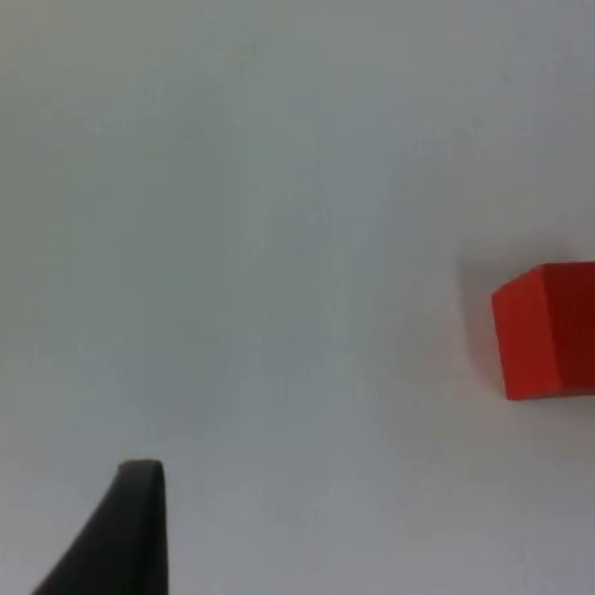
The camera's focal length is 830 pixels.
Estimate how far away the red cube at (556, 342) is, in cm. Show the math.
True span ≈ 5.1 cm
Edge pixels: (552, 263), (559, 395)
Span in pixels = √((559 − 552)² + (395 − 263)²) = 132 px
Depth = focal length × true span / span in pixels = 830 × 5.1 / 132 = 32.1 cm
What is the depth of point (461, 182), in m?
0.39
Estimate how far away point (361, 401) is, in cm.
35.9
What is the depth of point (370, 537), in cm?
34.5
